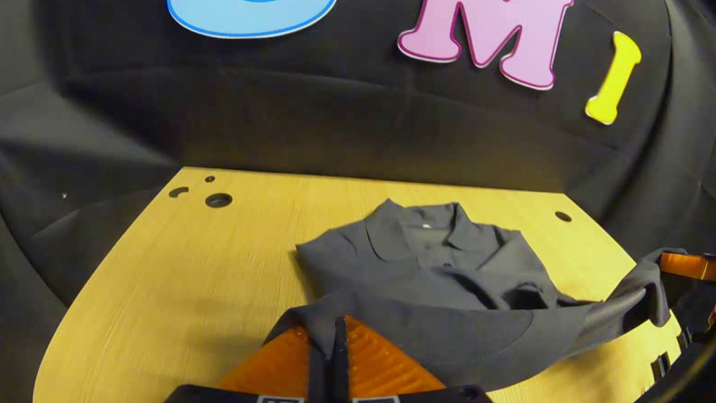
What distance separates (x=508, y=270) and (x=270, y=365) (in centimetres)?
44.9

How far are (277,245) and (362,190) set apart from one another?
255 millimetres

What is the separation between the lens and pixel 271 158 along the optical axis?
0.61 m

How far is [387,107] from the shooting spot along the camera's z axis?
20.59 inches

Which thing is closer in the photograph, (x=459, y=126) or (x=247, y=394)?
(x=247, y=394)

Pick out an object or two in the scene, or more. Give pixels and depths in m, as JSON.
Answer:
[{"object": "dark grey short-sleeved polo shirt", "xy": [432, 258], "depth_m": 0.458}, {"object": "pale yellow wooden table", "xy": [177, 286], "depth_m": 0.319}]

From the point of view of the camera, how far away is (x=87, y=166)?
441 mm

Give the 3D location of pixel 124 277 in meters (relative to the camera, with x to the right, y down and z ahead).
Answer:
(-0.325, 0.127, 0.299)

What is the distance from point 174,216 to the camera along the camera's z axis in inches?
17.66

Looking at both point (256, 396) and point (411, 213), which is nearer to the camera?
point (256, 396)

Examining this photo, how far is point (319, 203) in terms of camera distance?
56.4 cm

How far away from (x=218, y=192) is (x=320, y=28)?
1.322ft

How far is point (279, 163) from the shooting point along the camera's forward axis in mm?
623

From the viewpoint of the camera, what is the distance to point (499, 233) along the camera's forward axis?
535 millimetres

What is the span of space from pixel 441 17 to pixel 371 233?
444 mm

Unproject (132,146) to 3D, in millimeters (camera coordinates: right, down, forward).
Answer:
(-512, -138, 506)

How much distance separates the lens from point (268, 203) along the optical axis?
53.8 centimetres

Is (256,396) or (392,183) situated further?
(392,183)
